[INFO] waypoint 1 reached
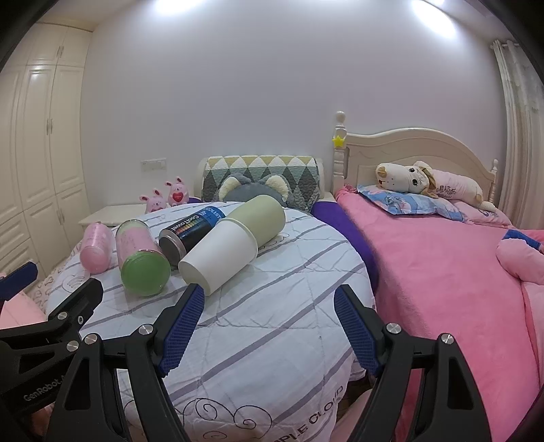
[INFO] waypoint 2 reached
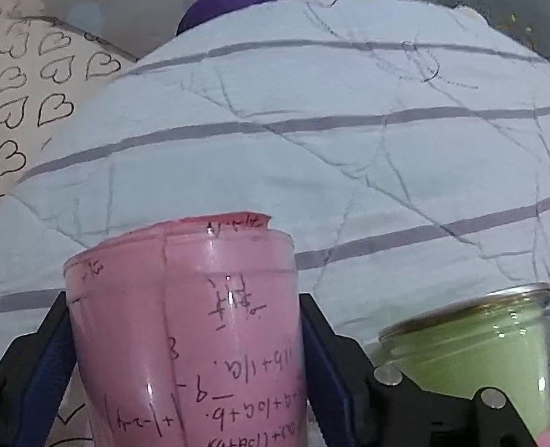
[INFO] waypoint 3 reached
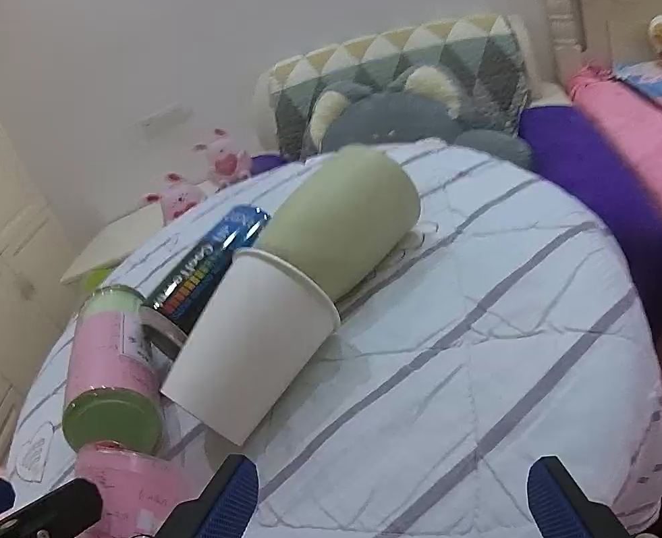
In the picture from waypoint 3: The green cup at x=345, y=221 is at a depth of 25 centimeters.
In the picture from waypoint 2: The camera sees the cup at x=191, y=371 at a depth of 7 centimeters.
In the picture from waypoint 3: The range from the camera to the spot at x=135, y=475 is 15 centimeters.
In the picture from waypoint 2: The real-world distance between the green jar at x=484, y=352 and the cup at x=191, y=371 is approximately 8 centimeters.
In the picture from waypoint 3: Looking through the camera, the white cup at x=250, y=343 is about 20 centimeters away.
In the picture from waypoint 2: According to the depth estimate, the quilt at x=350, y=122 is 20 centimeters from the camera.
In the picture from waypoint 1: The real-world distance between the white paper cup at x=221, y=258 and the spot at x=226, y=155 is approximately 119 centimeters.
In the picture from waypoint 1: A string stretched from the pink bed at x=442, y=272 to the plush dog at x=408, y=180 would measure 70 centimeters.
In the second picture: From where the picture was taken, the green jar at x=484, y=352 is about 10 centimeters away.
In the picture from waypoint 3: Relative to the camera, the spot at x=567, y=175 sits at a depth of 59 centimeters.
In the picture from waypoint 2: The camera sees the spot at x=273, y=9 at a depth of 24 centimeters.
